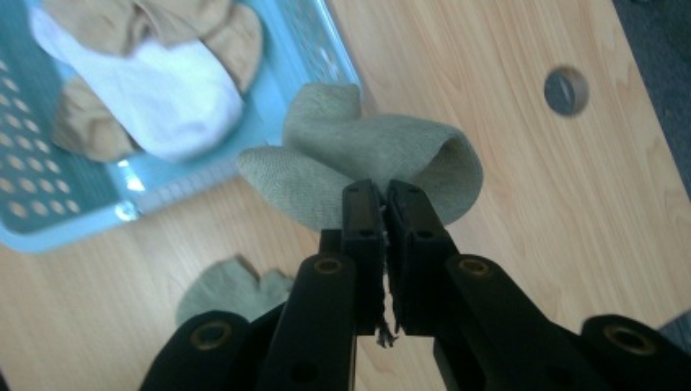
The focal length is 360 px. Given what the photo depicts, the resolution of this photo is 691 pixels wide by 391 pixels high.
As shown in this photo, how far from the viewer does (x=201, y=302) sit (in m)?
0.27

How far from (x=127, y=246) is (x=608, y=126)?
0.44 metres

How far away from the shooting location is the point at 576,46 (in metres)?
0.34

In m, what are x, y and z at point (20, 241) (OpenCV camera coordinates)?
(-0.167, 0.024, 0.181)

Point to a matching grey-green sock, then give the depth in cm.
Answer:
(232, 289), 27.6 cm

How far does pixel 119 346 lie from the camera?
264 mm

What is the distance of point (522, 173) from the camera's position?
327 mm

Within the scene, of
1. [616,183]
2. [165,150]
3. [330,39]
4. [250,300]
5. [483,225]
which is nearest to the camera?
[330,39]

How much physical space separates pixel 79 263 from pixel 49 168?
73 mm

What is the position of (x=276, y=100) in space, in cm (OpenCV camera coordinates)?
(-5.5, -7.7, 28.6)

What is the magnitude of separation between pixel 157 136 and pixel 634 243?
0.44 metres

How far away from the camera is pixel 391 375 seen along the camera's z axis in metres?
0.30

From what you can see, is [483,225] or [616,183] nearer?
[483,225]

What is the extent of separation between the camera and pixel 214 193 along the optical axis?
27.8 cm

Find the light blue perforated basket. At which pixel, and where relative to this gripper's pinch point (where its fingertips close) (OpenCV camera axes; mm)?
[88,220], offset (-145, 7, 74)

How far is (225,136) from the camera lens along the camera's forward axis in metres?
0.26

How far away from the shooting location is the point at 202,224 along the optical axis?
276mm

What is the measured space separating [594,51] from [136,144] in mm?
420

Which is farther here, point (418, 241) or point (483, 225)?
point (483, 225)
